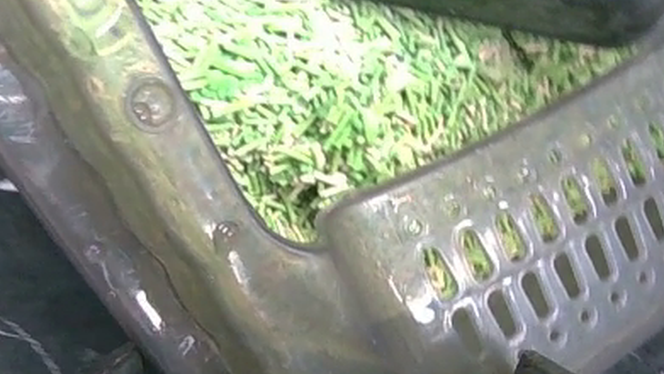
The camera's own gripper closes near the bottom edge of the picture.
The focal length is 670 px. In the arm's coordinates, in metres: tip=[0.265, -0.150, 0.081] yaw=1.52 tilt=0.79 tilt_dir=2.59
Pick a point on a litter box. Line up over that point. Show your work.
Litter box: at (367, 351)
Spot straight below the gripper: (329, 362)
Error right in the picture ≈ 0.003 m
Error up in the picture ≈ 0.006 m
Picture right, in the arm's axes = (cos(yaw), sin(yaw)) = (cos(1.52), sin(1.52)) = (0.051, 0.999)
Picture up, in the arm's axes = (-sin(yaw), cos(yaw)) = (-0.999, 0.051)
Move = error right × picture right + error up × picture up = 0.003 × (0.051, 0.999) + 0.006 × (-0.999, 0.051) = (-0.006, 0.003) m
New position = tip + move = (0.265, -0.150) + (-0.006, 0.003) = (0.259, -0.147) m
Length of the move = √((-0.006)² + 0.003²) = 0.007 m
Lined up before the move (within 0.02 m)? 0.007 < 0.02, so yes
